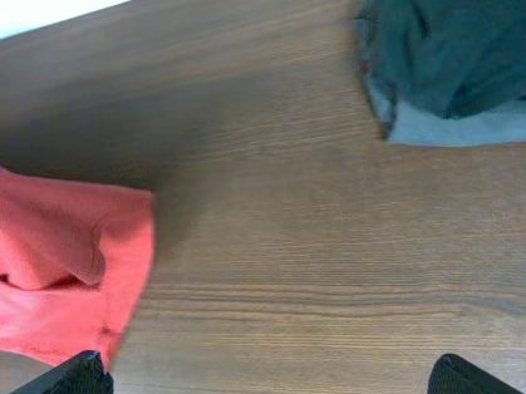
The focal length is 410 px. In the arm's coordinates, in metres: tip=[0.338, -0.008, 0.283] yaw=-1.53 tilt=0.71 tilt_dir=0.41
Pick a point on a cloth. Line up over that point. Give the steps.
Cloth: at (465, 55)
Where the gripper would land: (365, 334)
Gap right in the picture ≈ 0.092 m
Gap up in the picture ≈ 0.214 m
Picture right, in the arm's axes = (cos(yaw), sin(yaw)) = (cos(-1.53), sin(-1.53)) = (0.041, -0.999)
Picture up, in the arm's axes = (-sin(yaw), cos(yaw)) = (0.999, 0.041)
Move = gap right * picture right + gap up * picture up = 0.092 * (0.041, -0.999) + 0.214 * (0.999, 0.041) = (0.218, -0.083) m
Goal = tip + move = (0.338, -0.008) + (0.218, -0.083) = (0.556, -0.091) m
Distance to move = sqrt(0.218^2 + (-0.083)^2) = 0.233 m
Lined up already (within 0.02 m)? 0.233 >= 0.02, so no
